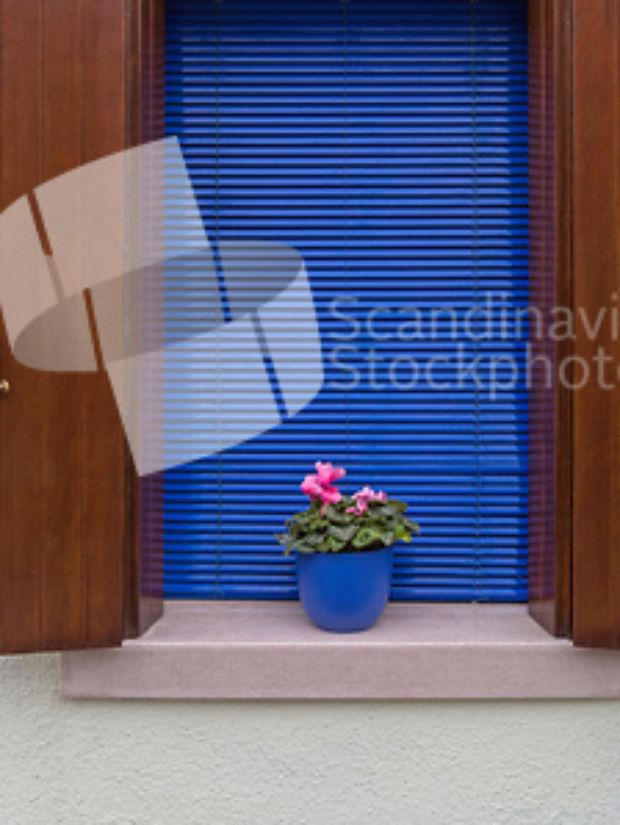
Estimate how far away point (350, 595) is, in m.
2.33
